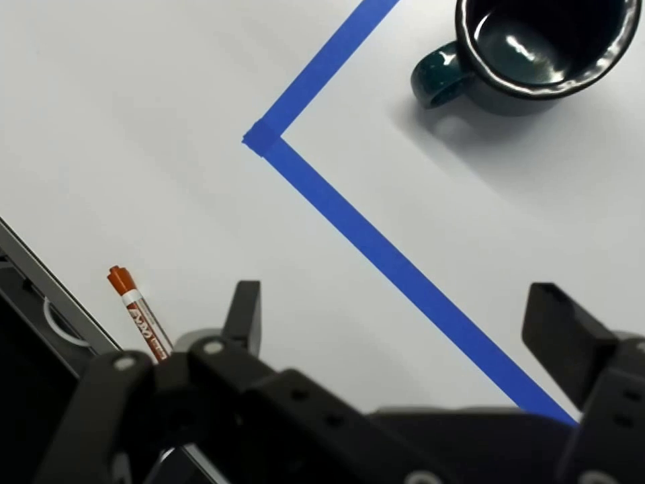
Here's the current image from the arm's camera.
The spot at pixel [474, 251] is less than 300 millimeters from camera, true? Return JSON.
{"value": false}
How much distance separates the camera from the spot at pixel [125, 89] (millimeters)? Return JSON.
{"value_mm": 454}
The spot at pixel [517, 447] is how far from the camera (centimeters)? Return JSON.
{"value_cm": 8.9}
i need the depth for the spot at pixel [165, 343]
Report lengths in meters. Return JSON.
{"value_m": 0.464}
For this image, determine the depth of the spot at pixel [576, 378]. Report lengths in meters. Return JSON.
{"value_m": 0.135}
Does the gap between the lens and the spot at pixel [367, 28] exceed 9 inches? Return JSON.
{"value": true}
